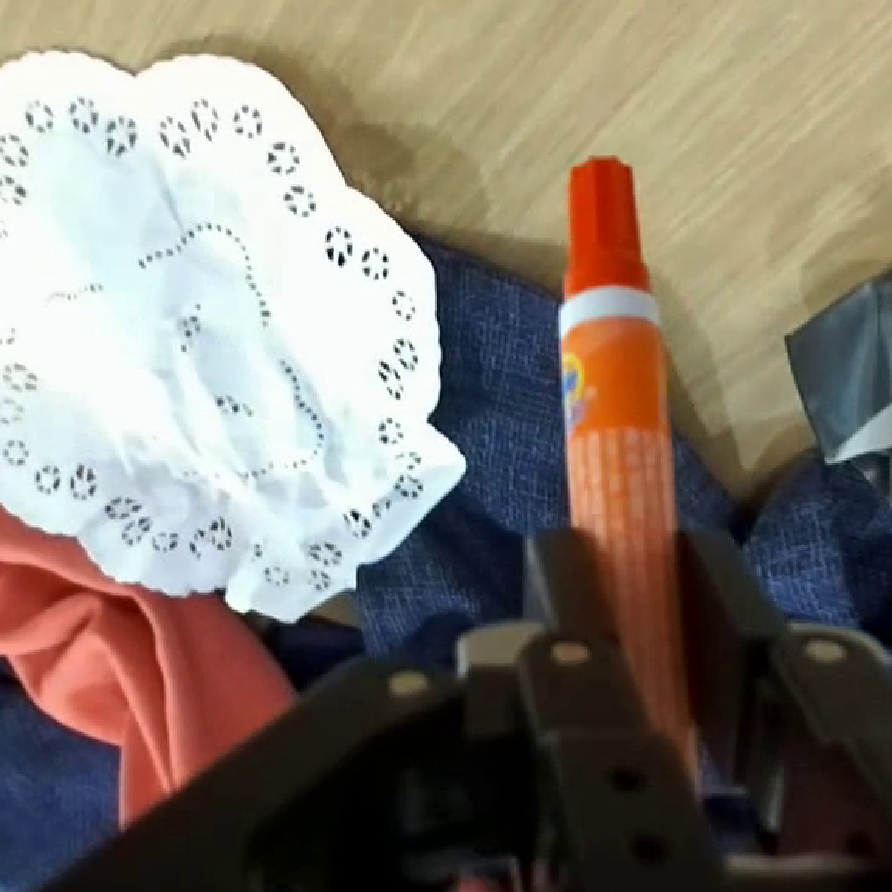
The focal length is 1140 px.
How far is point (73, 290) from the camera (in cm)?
43.4
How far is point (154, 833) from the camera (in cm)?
9.7
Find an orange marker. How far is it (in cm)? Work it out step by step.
Position in the image: (615, 425)
Endpoints: (567, 471), (672, 463)
Apparent span = sqrt((672 - 567)^2 + (471 - 463)^2) = 105 px
Real span: about 1.6 cm
Depth = focal length * real span / apparent span = 1140 * 1.6 / 105 = 17.4 cm
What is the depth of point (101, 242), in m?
0.419
